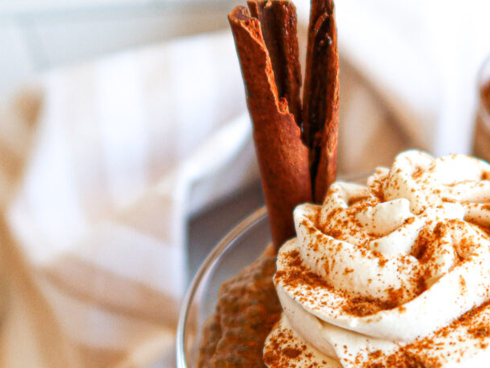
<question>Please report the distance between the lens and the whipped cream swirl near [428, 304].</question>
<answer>About 15.9 cm.</answer>
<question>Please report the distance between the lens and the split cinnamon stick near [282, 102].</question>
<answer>About 17.1 cm.</answer>
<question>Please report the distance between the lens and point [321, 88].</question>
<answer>About 17.7 cm.</answer>
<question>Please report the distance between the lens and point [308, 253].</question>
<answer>About 17.0 cm.</answer>
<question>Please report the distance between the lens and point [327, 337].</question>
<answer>About 16.1 cm.</answer>
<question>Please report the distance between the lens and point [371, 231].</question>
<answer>About 17.1 cm.</answer>
